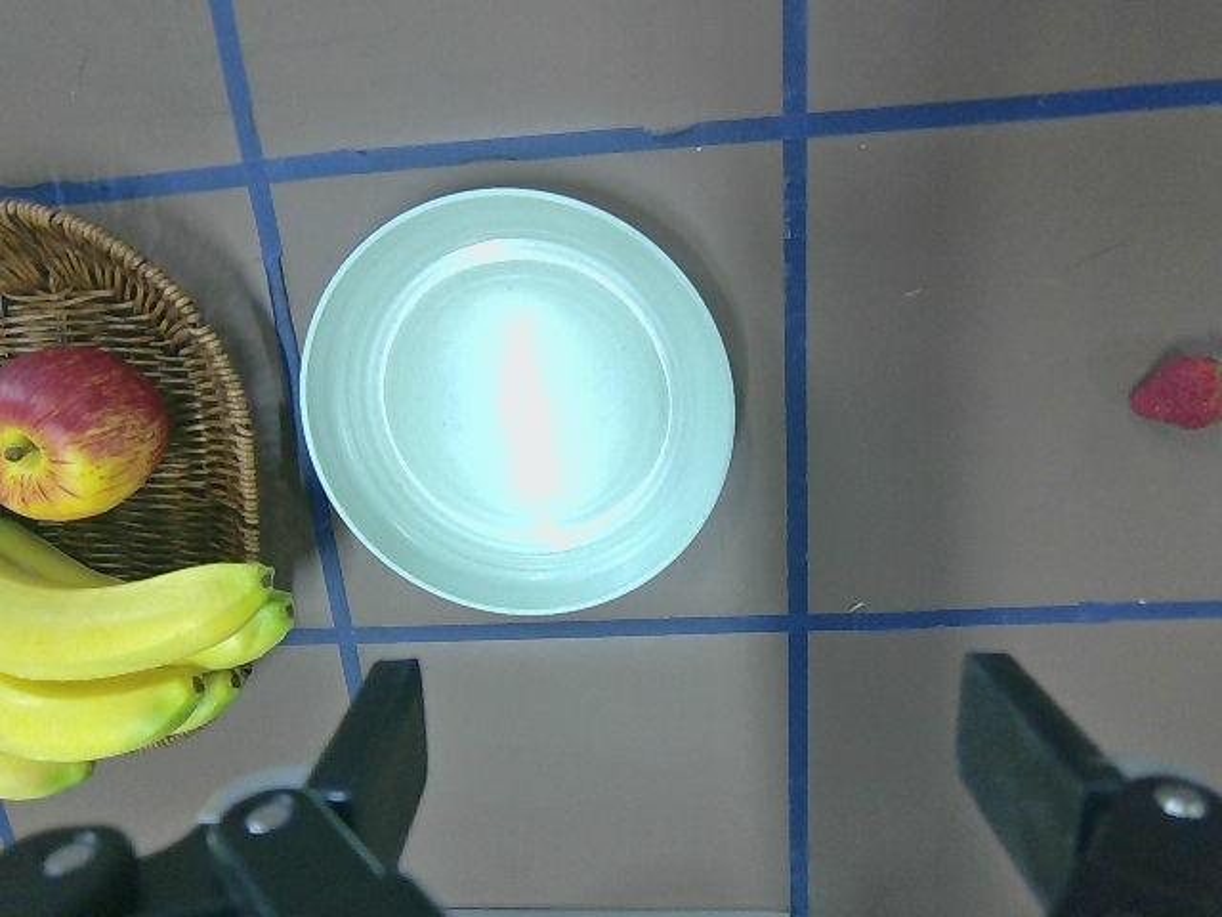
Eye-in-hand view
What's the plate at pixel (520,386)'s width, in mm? 193
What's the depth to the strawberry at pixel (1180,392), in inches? 14.9
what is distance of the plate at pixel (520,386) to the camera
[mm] 412
